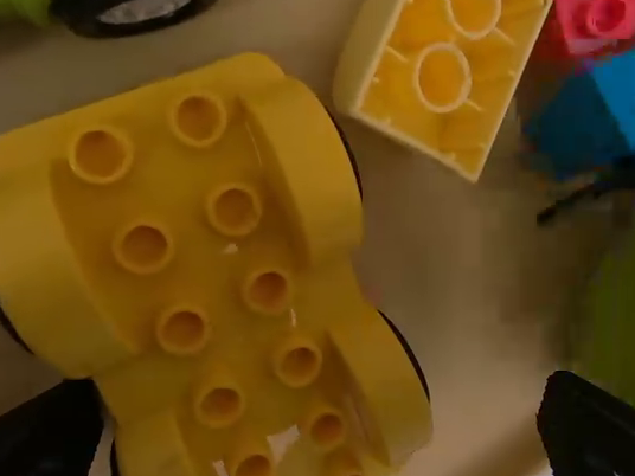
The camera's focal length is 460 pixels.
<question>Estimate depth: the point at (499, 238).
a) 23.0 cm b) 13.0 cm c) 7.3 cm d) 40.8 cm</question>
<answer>b</answer>
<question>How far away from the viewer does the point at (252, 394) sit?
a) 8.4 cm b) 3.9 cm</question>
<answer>a</answer>
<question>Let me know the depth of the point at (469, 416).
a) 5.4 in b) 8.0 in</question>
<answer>a</answer>
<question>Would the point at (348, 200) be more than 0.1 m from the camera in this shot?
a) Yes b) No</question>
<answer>b</answer>
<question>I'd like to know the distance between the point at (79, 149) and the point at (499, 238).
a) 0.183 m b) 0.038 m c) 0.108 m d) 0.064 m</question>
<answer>c</answer>
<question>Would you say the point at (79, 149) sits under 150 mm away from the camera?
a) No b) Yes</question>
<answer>b</answer>
